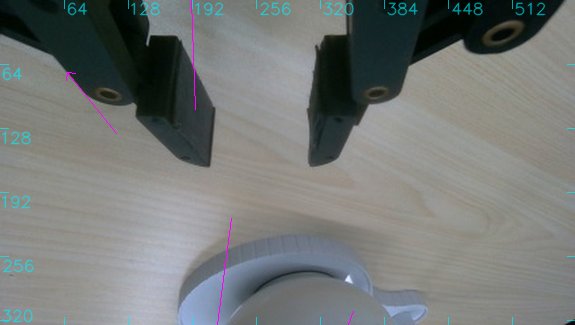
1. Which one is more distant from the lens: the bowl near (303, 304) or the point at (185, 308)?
the point at (185, 308)
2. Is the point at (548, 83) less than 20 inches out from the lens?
yes
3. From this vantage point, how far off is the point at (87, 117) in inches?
5.5 inches
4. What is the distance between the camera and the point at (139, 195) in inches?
6.7 inches
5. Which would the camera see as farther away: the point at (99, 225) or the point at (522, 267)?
the point at (522, 267)
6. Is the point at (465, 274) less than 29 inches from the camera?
yes
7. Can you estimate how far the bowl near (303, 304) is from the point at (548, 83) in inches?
7.9 inches
